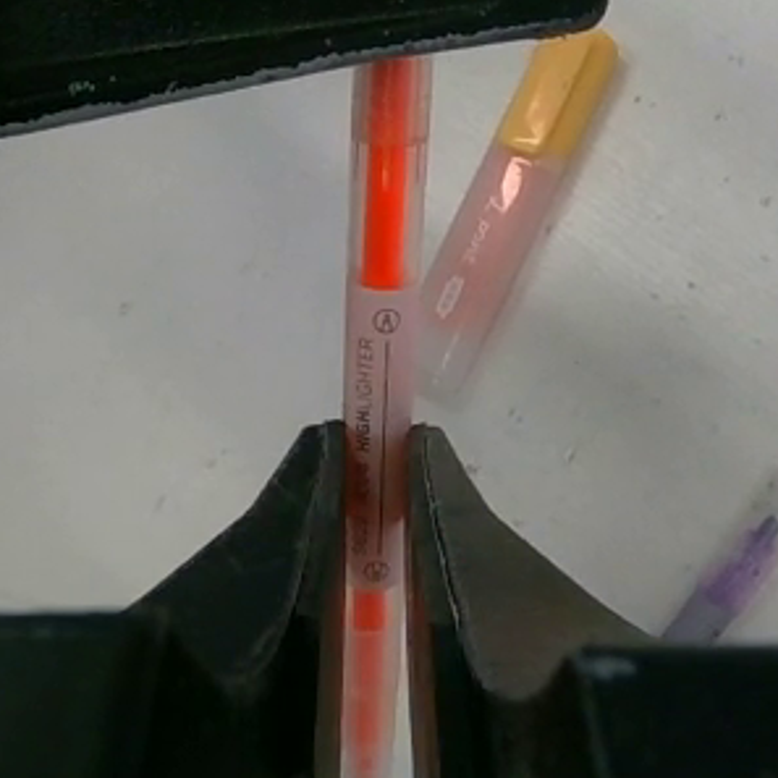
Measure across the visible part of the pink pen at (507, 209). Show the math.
Actual size ≈ 2.4 cm
Opposite edges: (470, 191), (543, 226)
Size in pixels = sqrt((543 - 470)^2 + (226 - 191)^2) = 81 px
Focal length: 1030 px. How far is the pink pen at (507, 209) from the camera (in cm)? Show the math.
Depth = focal length * actual size / size in pixels = 1030 * 2.4 / 81 = 30.5 cm
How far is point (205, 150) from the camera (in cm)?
35.8
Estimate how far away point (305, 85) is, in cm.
35.0
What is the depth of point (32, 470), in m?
0.349
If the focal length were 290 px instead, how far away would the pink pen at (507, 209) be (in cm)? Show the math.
Depth = focal length * actual size / size in pixels = 290 * 2.4 / 81 = 8.6 cm
